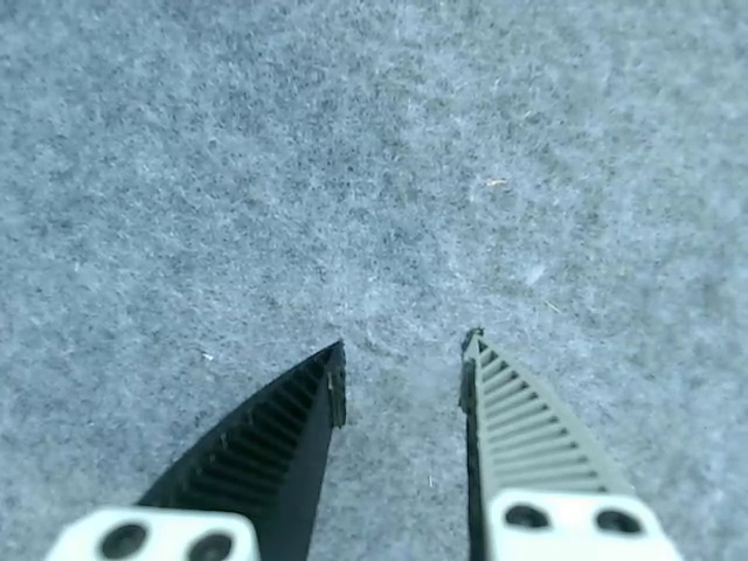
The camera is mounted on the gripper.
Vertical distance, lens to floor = 5.4 inches
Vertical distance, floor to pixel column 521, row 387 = 1.5 inches
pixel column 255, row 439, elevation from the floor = 2.0 inches
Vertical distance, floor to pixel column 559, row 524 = 2.9 inches
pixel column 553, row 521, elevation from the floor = 2.9 inches
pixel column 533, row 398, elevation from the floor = 1.6 inches
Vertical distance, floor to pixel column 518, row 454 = 2.2 inches
